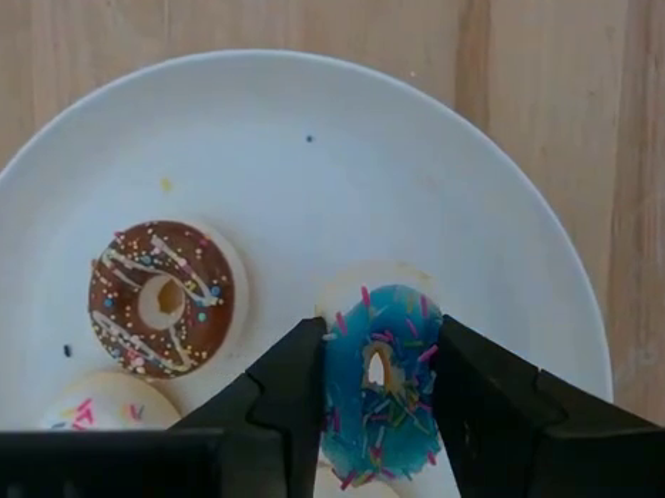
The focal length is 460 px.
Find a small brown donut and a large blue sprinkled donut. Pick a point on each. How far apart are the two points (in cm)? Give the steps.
Small brown donut: at (164, 283), depth ≈ 13.2 cm
Large blue sprinkled donut: at (379, 440), depth ≈ 9.5 cm
Offset across the image ≈ 6.5 cm
Depth offset = 13.2 - 9.5 = 3.7 cm
Distance = √(offset across the image² + depth offset²) = √(6.5² + 3.7²) = 7.5 cm
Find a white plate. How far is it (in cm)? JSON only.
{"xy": [313, 157], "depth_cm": 14.1}
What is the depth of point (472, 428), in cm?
7.9
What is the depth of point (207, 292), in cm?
12.9
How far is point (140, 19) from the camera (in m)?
0.15
